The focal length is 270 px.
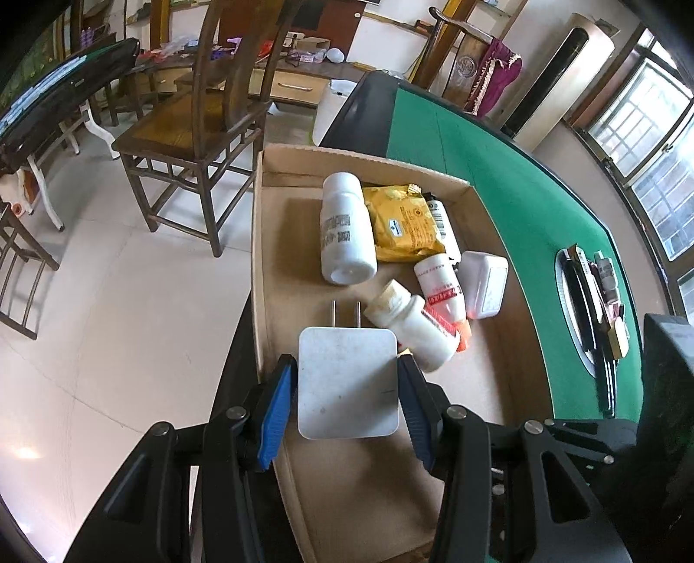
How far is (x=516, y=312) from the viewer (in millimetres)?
193

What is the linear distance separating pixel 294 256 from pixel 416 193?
0.398ft

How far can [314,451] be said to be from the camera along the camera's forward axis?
12.8 centimetres

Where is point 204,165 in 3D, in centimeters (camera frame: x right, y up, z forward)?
(-37.1, 33.1, 56.8)

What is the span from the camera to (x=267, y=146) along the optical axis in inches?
6.34

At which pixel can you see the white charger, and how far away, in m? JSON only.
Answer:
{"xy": [348, 383], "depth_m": 0.106}

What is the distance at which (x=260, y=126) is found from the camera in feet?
2.64

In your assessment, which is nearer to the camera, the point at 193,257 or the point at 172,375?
the point at 172,375

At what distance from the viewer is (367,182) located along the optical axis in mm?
211

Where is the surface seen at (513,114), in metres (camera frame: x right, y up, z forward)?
(1.188, 1.258, 1.299)

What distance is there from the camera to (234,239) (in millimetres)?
1014

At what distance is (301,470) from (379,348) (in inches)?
3.29

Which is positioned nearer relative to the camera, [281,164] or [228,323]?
[281,164]

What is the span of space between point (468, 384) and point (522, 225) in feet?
0.88

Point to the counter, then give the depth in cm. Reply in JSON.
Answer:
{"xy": [521, 204], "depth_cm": 34.3}

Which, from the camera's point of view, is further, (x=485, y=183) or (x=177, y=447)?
(x=485, y=183)

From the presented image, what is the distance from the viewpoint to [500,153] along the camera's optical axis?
0.41 meters

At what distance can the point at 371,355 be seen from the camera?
11.1 cm

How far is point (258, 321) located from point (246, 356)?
4.2 cm
